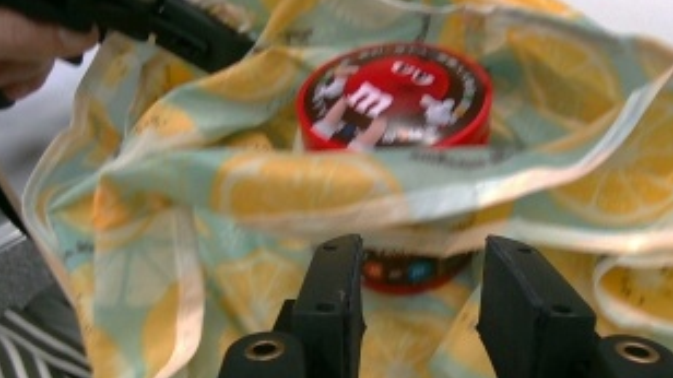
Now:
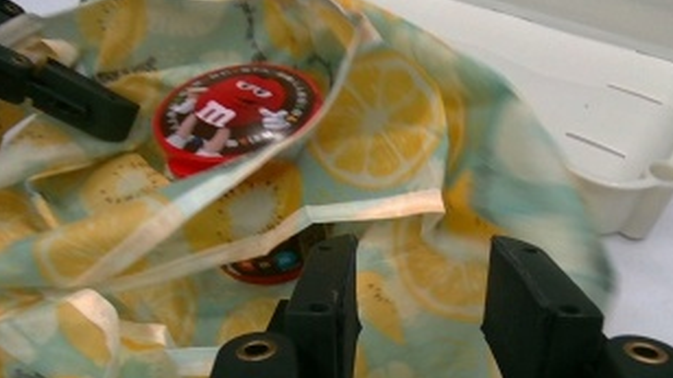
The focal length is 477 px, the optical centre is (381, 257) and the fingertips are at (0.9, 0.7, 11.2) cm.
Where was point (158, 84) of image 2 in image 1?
[299, 62]
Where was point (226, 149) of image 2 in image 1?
[380, 144]
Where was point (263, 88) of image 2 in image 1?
[424, 71]
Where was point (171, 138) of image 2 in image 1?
[315, 127]
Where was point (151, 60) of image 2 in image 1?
[309, 31]
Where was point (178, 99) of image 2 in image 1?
[324, 80]
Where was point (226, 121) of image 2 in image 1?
[382, 109]
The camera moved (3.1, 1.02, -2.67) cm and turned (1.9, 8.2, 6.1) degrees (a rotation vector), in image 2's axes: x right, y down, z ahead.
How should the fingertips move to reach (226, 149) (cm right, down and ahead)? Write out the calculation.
Match in image 1: (380, 144)
Lens distortion: small
Without the rotation = (380, 144) rotated by (-1.9, -8.2, -6.1) degrees = (300, 164)
Shift in x = 300 - 226 = 74 px
Pixels from centre = 300 - 381 = -81 px
Depth = (focal length · move right - pixels from centre · move ahead) / shift = (477 · 3.1 - (-81) · (-2.67)) / 74 = (1478.7 - 216.27) / 74 = 1262.43 / 74 = 17.1 cm
Right of the camera = (x - centre x) · depth / focal length = (226 - 381) · 17.1 / 477 = -5.6 cm
Down from the camera = (y - centre y) · depth / focal length = (149 - 257) · 17.1 / 477 = -3.9 cm
From the fingertips = (right, down, depth) - fingertips = (-5.6, -3.9, 17.1) - (0.9, 0.7, 11.2) = (-6.5, -4.6, 5.9) cm
Between the fingers? no
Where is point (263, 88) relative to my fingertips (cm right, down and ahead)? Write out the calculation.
Match in image 1: (424, 71)
Lens distortion: small
Without the rotation = (424, 71) rotated by (-1.9, -8.2, -6.1) degrees = (337, 89)
Shift in x = 337 - 263 = 74 px
Pixels from centre = 337 - 381 = -44 px
Depth = (focal length · move right - pixels from centre · move ahead) / shift = (477 · 3.1 - (-44) · (-2.67)) / 74 = (1478.7 - 117.48) / 74 = 1361.22 / 74 = 18.4 cm
Right of the camera = (x - centre x) · depth / focal length = (263 - 381) · 18.4 / 477 = -4.6 cm
Down from the camera = (y - centre y) · depth / focal length = (88 - 257) · 18.4 / 477 = -6.5 cm
From the fingertips = (right, down, depth) - fingertips = (-4.6, -6.5, 18.4) - (0.9, 0.7, 11.2) = (-5.5, -7.2, 7.2) cm
Between the fingers? no
